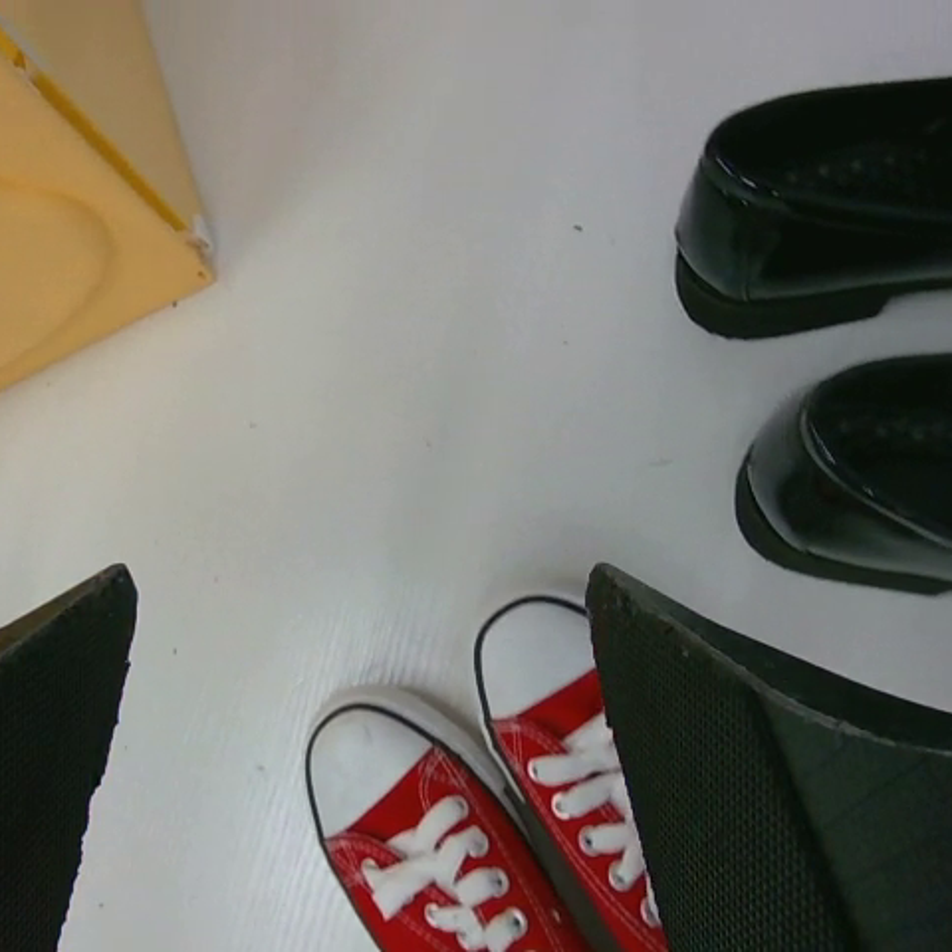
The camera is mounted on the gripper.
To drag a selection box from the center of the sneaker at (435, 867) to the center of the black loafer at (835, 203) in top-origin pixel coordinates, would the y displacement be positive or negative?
negative
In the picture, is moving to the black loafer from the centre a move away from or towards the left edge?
away from
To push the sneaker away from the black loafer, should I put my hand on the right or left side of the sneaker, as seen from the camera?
right
